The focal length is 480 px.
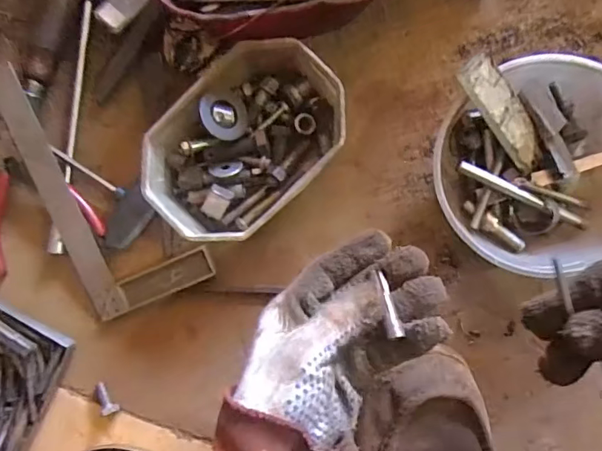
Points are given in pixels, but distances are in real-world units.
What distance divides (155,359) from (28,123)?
24.7 centimetres

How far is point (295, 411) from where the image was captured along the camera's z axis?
0.288m

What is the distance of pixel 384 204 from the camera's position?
449 mm

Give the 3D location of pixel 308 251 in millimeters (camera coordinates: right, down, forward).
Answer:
(7, 24, 449)

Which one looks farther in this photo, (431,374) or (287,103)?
(287,103)

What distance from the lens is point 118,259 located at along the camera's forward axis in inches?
17.56

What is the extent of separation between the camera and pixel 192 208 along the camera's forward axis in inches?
17.65

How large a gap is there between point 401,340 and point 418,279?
0.042 meters

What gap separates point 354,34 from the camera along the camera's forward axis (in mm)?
438

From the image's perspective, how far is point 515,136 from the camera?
15.33 inches

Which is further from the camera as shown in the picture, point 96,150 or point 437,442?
point 96,150

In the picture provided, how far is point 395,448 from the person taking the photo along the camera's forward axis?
38.4 centimetres

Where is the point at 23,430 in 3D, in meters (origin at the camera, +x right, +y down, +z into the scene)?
(-0.259, 0.192, 0.450)

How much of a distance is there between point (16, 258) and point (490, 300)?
0.451 meters

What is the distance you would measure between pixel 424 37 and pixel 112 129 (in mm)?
304

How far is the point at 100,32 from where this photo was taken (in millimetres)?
450

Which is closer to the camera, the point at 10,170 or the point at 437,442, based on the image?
the point at 437,442

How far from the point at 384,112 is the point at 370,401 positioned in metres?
0.258

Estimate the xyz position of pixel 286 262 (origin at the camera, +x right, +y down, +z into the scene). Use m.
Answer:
(-0.014, 0.035, 0.450)

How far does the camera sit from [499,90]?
0.372 metres

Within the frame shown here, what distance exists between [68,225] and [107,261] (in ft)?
0.161
